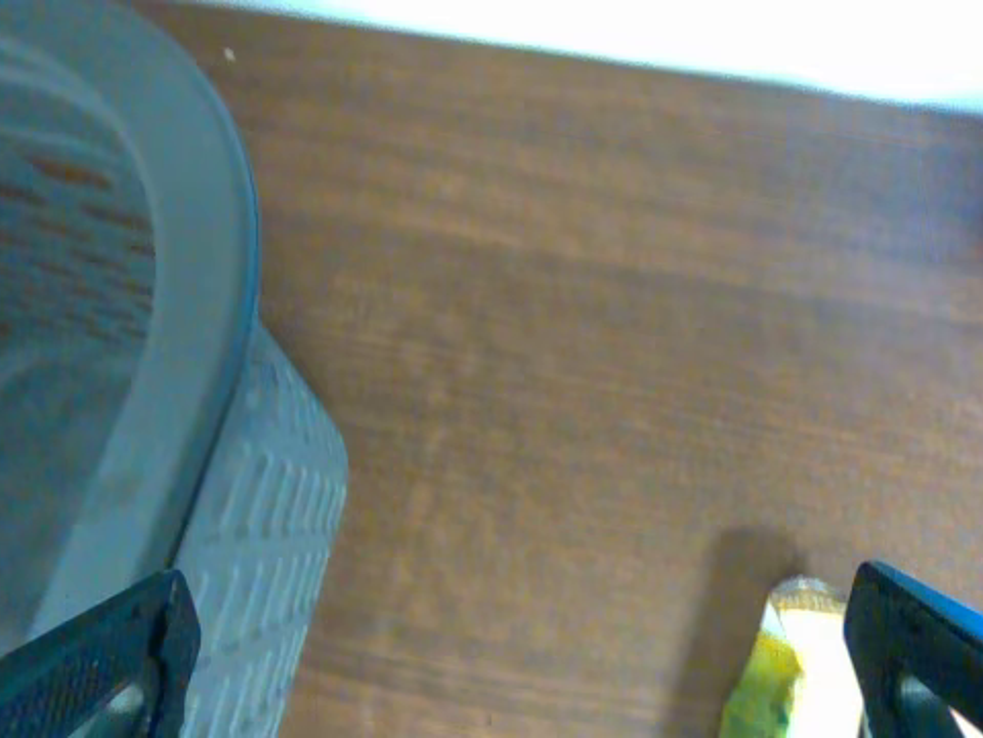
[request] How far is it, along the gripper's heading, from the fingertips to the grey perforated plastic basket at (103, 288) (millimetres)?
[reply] roughly 222 millimeters
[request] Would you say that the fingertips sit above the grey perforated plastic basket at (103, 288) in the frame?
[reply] no
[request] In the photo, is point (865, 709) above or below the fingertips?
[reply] below
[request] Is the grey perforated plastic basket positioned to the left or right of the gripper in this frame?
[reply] left
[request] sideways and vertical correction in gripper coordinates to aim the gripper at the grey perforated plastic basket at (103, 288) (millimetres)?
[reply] left by 198 millimeters / down by 29 millimeters
